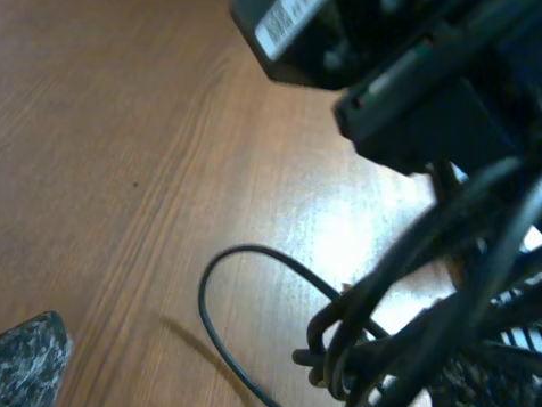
What is the true 3D distance from the point at [51, 47] to the point at [237, 304]?
a) 56.3 centimetres
b) 39.0 centimetres
Answer:
b) 39.0 centimetres
What is the true 3D distance from the point at [80, 271] to the point at [483, 59]?
a) 14.6 centimetres
b) 7.2 centimetres
c) 29.4 centimetres
Answer:
c) 29.4 centimetres
What is the true 3D distance from the point at [255, 358] to the point at [137, 125]?
a) 12.5 centimetres
b) 18.4 centimetres
c) 27.2 centimetres
Answer:
c) 27.2 centimetres
Depth reading at the point at [51, 47]?
a) 89.7 centimetres
b) 43.9 centimetres
c) 21.4 centimetres
Answer:
b) 43.9 centimetres
